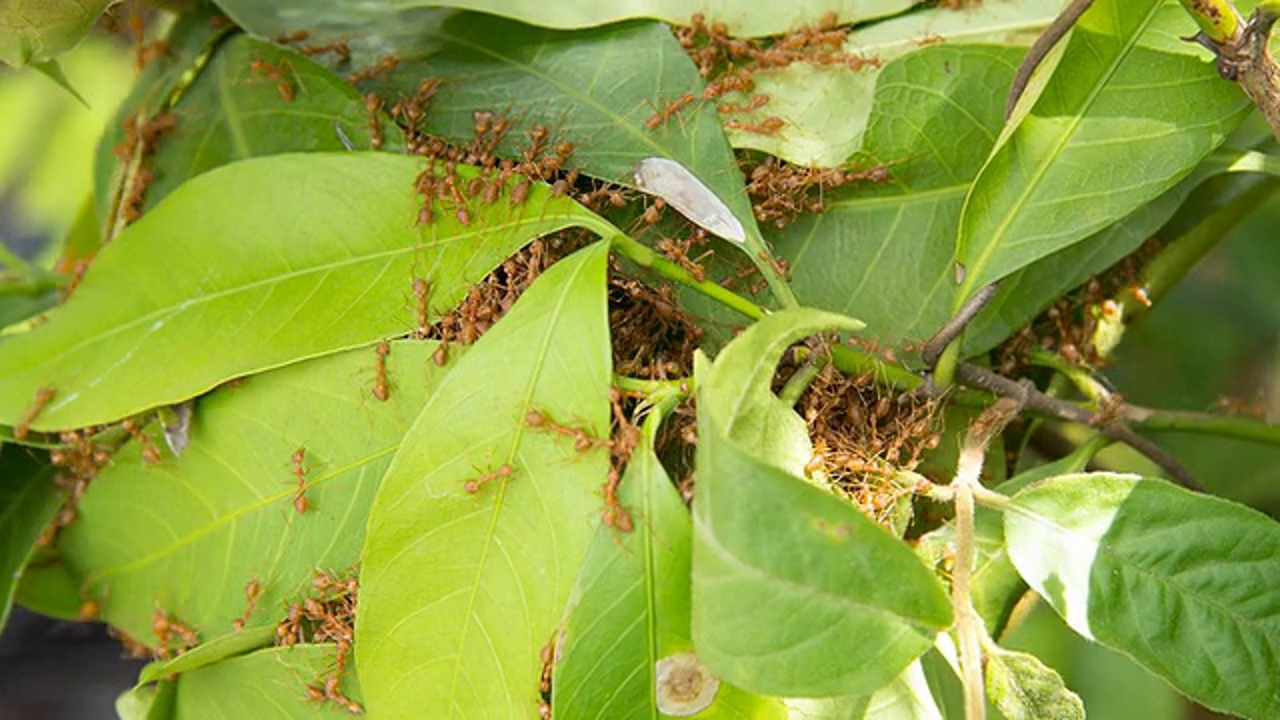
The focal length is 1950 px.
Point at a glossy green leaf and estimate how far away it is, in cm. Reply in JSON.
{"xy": [547, 87], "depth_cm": 27.9}
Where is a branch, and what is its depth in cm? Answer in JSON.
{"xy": [1077, 417], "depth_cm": 28.3}
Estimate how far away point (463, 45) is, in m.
0.284
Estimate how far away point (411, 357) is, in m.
0.262
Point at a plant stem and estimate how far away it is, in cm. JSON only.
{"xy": [679, 273], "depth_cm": 26.0}
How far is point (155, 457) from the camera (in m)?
0.285
